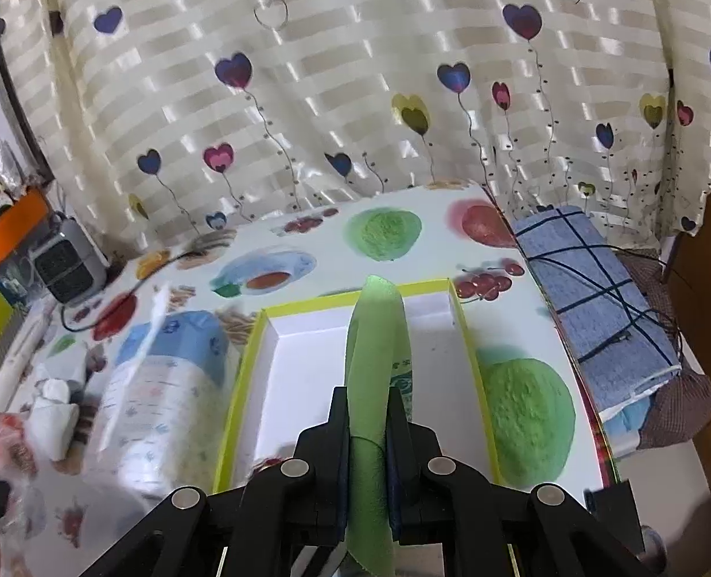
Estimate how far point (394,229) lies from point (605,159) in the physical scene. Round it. 46 centimetres.
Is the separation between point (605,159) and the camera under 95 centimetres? Yes.
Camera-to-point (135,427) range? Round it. 16 centimetres.
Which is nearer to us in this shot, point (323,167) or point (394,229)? Point (394,229).
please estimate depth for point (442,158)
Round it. 53 centimetres.
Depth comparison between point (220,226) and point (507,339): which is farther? Point (220,226).
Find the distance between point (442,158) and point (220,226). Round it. 38 centimetres.
